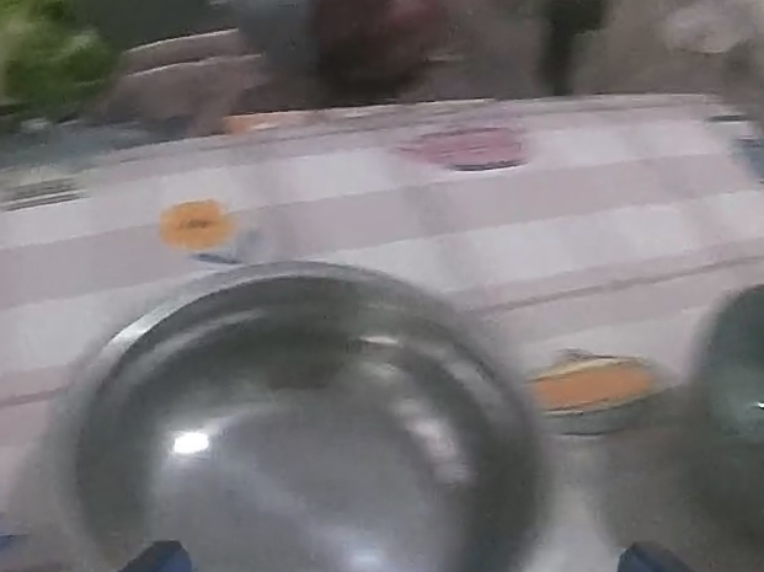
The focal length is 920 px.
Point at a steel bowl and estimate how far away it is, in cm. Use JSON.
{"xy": [345, 463], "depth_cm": 34.8}
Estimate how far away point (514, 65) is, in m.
0.68
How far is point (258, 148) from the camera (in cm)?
48.5
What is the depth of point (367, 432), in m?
0.35
